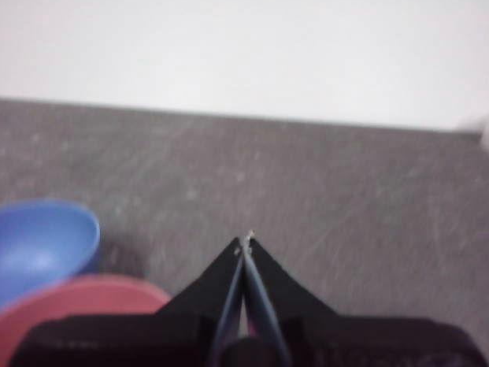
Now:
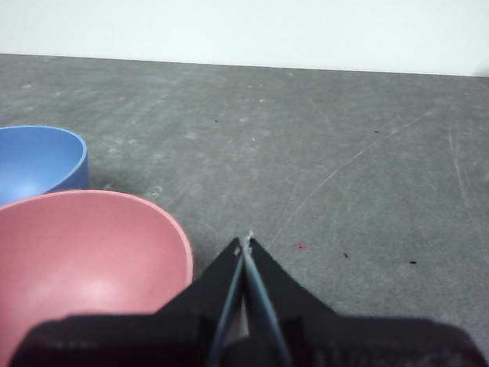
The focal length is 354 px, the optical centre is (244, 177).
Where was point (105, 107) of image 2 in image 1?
[111, 162]
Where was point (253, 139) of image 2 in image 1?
[249, 198]
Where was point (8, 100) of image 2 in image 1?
[18, 153]
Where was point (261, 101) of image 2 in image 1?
[256, 156]
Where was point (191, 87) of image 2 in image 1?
[191, 140]
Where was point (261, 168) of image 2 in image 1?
[257, 232]
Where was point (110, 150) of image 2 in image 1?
[117, 211]
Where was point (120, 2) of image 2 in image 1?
[126, 57]
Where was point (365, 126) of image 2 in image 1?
[353, 186]
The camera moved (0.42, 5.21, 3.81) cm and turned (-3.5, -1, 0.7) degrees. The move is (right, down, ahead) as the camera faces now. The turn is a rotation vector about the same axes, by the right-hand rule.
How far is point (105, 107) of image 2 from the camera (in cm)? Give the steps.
In image 1: (111, 162)
Lens distortion: small
Without the rotation = (111, 162) rotated by (3.5, 1, -0.7) degrees = (117, 142)
Disparity in y = 142 - 107 = 35 px
Pixels from centre = 142 - 177 = -35 px
Depth = (focal length * move down - pixels from centre * move ahead) / disparity = (354 * 5.21 - (-35) * 3.81) / 35 = (1844.34 - (-133.35)) / 35 = 1977.69 / 35 = 56.5 cm
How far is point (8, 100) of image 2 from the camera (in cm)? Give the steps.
In image 1: (18, 153)
Lens distortion: small
Without the rotation = (18, 153) rotated by (3.5, 1, -0.7) degrees = (25, 134)
Disparity in y = 134 - 100 = 34 px
Pixels from centre = 134 - 177 = -43 px
Depth = (focal length * move down - pixels from centre * move ahead) / disparity = (354 * 5.21 - (-43) * 3.81) / 34 = (1844.34 - (-163.83)) / 34 = 2008.17 / 34 = 59.1 cm
